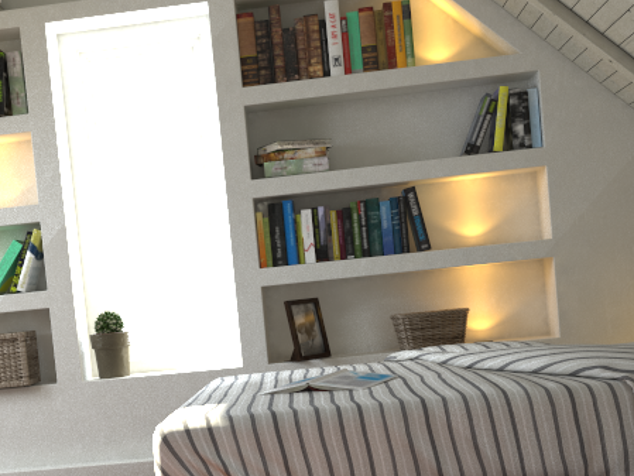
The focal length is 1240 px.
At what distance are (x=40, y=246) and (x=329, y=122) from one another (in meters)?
1.18

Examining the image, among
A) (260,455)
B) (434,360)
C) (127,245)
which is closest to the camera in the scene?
(260,455)

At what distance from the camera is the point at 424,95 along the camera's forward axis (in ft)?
15.6

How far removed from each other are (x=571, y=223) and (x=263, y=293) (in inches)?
44.0

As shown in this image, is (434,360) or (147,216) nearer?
(434,360)

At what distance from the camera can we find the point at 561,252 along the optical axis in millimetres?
4541

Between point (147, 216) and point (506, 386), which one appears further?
point (147, 216)

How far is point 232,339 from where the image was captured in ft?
15.5

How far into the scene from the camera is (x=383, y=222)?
4.58 metres

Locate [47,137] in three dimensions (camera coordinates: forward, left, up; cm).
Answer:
(457, 99, 37)

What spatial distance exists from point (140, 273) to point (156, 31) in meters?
0.93

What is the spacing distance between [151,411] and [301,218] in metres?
0.90

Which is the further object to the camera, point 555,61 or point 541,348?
point 555,61

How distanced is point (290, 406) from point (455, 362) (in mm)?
818

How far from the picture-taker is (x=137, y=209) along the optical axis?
492cm

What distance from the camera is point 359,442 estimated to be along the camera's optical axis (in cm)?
265

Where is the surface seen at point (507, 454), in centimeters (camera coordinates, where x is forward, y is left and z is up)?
(265, -40, -46)

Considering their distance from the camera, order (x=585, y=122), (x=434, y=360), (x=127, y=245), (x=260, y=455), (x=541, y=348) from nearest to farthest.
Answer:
(x=260, y=455) → (x=541, y=348) → (x=434, y=360) → (x=585, y=122) → (x=127, y=245)

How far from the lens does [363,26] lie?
4.61 metres

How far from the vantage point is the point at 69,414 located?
453 centimetres

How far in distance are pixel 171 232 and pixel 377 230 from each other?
2.79 feet

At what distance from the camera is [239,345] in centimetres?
474

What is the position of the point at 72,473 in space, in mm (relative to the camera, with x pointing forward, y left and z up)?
(4443, 893, -862)
